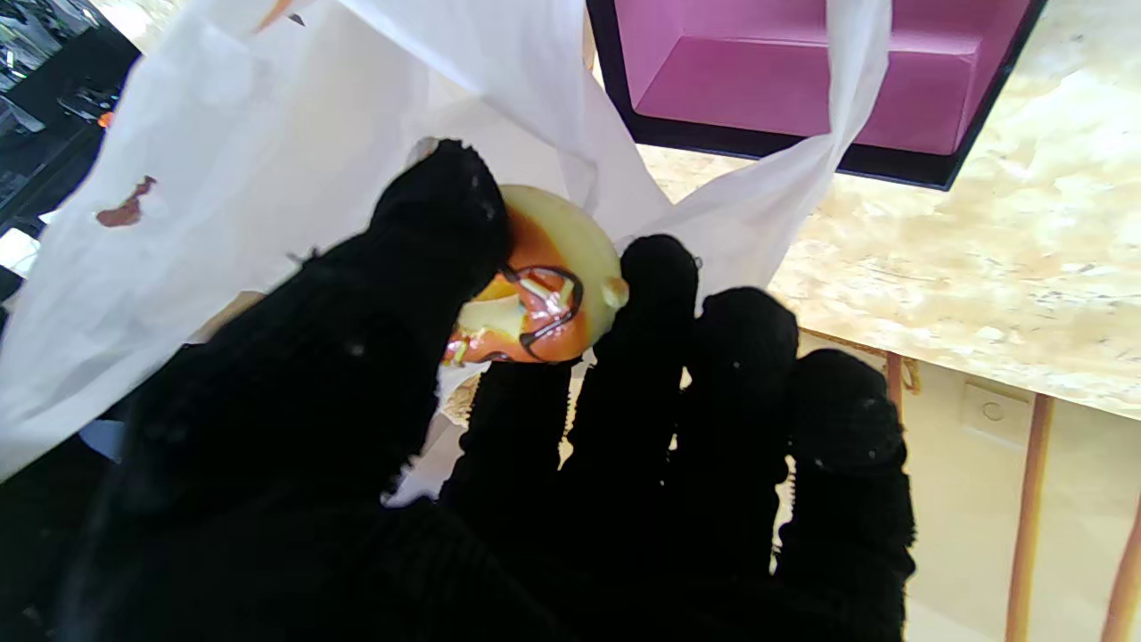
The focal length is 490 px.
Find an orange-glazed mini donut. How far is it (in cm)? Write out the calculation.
Location: (537, 317)
Edges: (524, 362), (576, 207)
Span in pixels = √((576 - 524)² + (362 - 207)²) = 163 px
True span ≈ 3.5 cm
Depth = focal length · true span / span in pixels = 490 · 3.5 / 163 = 10.5 cm
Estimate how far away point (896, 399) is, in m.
0.39
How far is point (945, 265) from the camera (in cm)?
28.5
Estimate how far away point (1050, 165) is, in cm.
21.2
